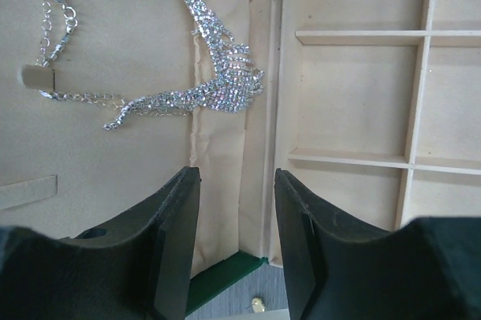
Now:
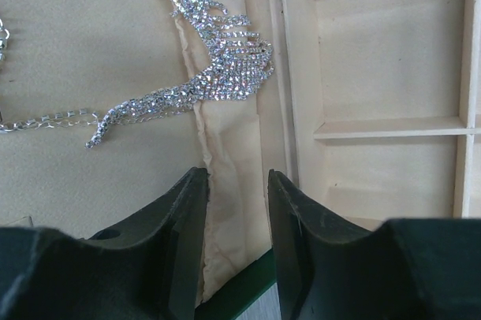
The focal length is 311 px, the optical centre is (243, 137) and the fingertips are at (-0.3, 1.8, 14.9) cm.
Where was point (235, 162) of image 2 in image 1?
[218, 167]
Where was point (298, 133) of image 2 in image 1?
[277, 150]
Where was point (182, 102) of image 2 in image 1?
[185, 104]
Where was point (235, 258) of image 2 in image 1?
[207, 255]
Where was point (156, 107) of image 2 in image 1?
[165, 105]
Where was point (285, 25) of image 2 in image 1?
[280, 60]
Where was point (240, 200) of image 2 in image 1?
[217, 203]
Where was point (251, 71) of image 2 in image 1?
[244, 90]
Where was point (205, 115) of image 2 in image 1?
[201, 120]
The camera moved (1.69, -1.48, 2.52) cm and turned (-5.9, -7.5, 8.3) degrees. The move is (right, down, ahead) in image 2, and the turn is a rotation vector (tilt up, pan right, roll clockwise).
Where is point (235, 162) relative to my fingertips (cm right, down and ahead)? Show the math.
In image 1: (218, 167)
Lens distortion: small
Without the rotation = (218, 167) rotated by (5.9, 7.5, -8.3) degrees = (261, 135)
Parallax in y = 135 - 162 = -27 px
Pixels from centre = 135 - 137 = -2 px
Depth = (focal length × move down - pixels from centre × move ahead) / parallax = (311 × (-1.48) - (-2) × 2.52) / (-27) = (-460.28 - (-5.04)) / (-27) = -455.24 / (-27) = 16.9 cm
Right of the camera = (x - centre x) × depth / focal length = (235 - 243) × 16.9 / 311 = -0.4 cm
Down from the camera = (y - centre y) × depth / focal length = (162 - 137) × 16.9 / 311 = 1.4 cm
From the fingertips = (right, down, depth) - fingertips = (-0.4, 1.4, 16.9) - (-0.3, 1.8, 14.9) = (-0.1, -0.4, 2.0) cm
Would the fingertips close on that exact spot? no
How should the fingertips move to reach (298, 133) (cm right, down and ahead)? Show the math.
In image 1: (277, 150)
Lens distortion: small
Without the rotation = (277, 150) rotated by (5.9, 7.5, -8.3) degrees = (318, 110)
Parallax in y = 110 - 133 = -23 px
Pixels from centre = 110 - 137 = -27 px
Depth = (focal length × move down - pixels from centre × move ahead) / parallax = (311 × (-1.48) - (-27) × 2.52) / (-23) = (-460.28 - (-68.04)) / (-23) = -392.24 / (-23) = 17.1 cm
Right of the camera = (x - centre x) × depth / focal length = (298 - 243) × 17.1 / 311 = 3.0 cm
Down from the camera = (y - centre y) × depth / focal length = (133 - 137) × 17.1 / 311 = -0.2 cm
From the fingertips = (right, down, depth) - fingertips = (3.0, -0.2, 17.1) - (-0.3, 1.8, 14.9) = (3.3, -2.0, 2.2) cm
Would the fingertips close on that exact spot? no
